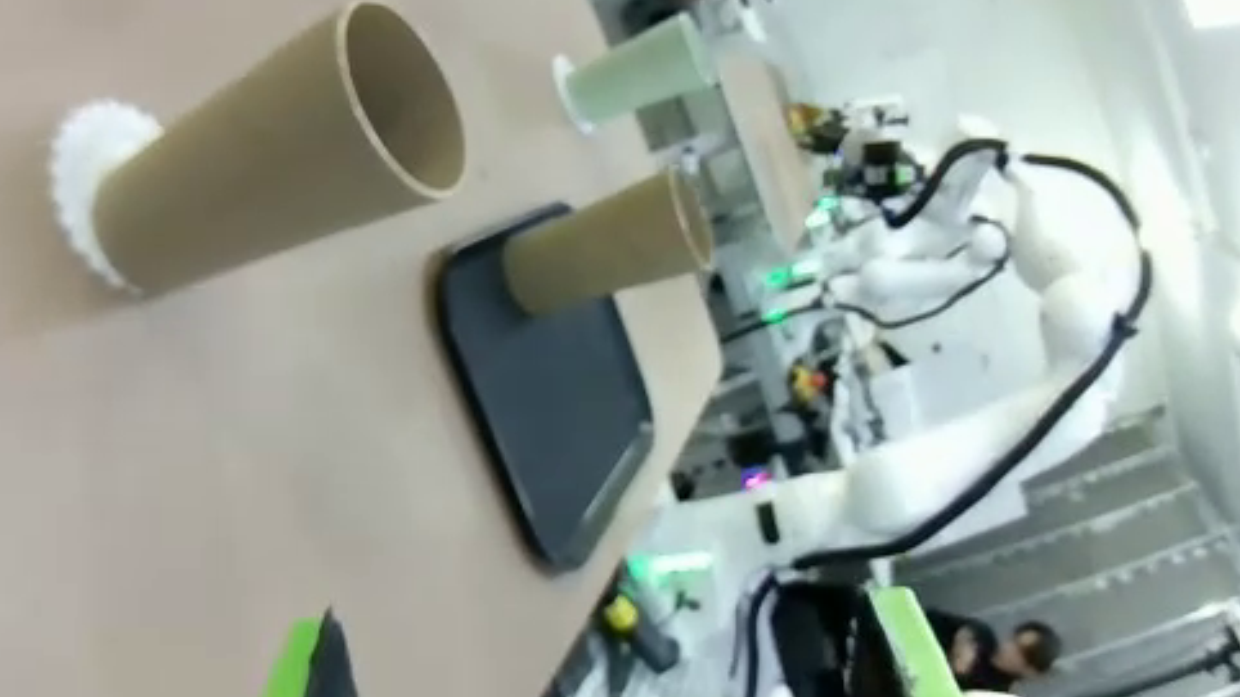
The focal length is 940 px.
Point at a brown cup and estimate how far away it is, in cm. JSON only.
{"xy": [338, 135], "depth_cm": 32.7}
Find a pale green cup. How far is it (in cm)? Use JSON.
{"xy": [665, 63], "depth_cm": 99.3}
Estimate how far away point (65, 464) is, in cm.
34.6
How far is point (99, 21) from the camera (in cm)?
43.1
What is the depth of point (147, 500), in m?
0.379
